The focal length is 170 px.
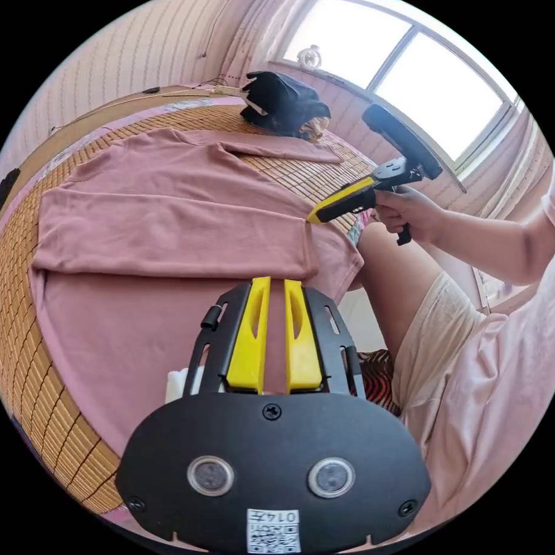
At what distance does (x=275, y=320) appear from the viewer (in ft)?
0.809

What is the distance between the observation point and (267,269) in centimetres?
27.3

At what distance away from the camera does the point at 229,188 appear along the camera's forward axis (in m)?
0.338

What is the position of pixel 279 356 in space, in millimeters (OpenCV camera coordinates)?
(3, 112, 227)

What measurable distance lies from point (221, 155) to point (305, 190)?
24.7 centimetres

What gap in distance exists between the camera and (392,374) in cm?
32.3

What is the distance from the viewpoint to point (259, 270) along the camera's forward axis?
0.268 m

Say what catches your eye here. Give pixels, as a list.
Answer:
- big bright window (411,72)
- bamboo mat (23,320)
- pink long sleeve (167,223)

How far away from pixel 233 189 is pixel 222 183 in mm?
34

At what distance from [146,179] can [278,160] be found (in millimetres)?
380

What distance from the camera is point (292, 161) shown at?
49.0cm

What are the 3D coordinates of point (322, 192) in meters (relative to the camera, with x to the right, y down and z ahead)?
(0.130, -0.245, 0.451)

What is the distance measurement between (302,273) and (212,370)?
24.2cm

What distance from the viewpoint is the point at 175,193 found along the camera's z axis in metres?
0.291

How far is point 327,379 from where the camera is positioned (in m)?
0.061

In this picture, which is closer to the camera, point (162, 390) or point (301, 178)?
point (162, 390)

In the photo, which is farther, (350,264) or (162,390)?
(350,264)
